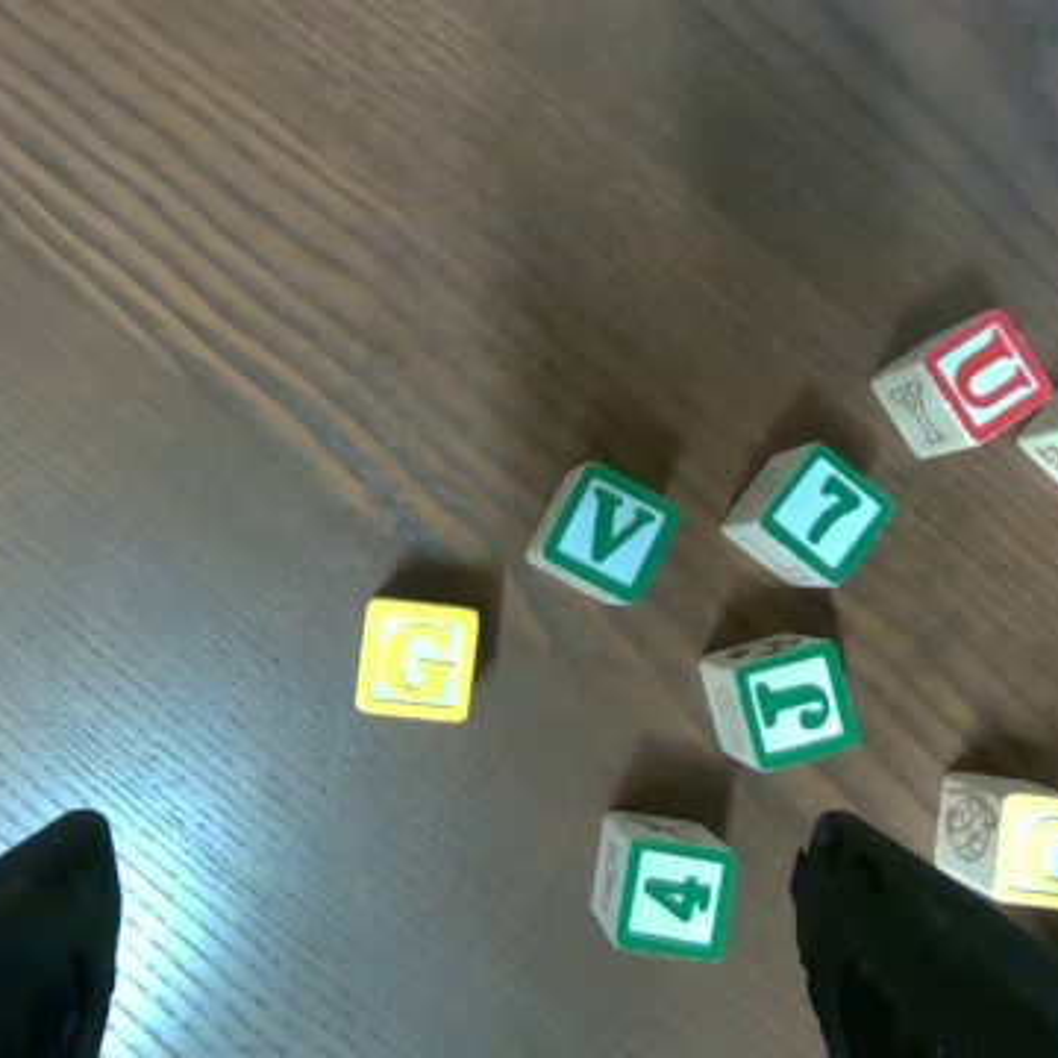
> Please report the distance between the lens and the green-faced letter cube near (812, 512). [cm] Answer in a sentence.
From the lens, the green-faced letter cube near (812, 512) is about 26.3 cm away.
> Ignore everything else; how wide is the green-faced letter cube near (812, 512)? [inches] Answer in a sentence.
In reality, the green-faced letter cube near (812, 512) is 1.5 in wide.
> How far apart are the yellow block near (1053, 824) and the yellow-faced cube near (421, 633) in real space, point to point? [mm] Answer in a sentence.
Measured in 3D, the distance from the yellow block near (1053, 824) to the yellow-faced cube near (421, 633) is 183 mm.
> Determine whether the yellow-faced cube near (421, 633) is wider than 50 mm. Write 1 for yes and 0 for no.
0
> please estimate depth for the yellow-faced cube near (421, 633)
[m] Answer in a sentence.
The yellow-faced cube near (421, 633) is at a depth of 0.254 m.
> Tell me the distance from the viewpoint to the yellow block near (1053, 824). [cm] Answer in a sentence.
Looking through the camera, the yellow block near (1053, 824) is about 26.2 cm away.
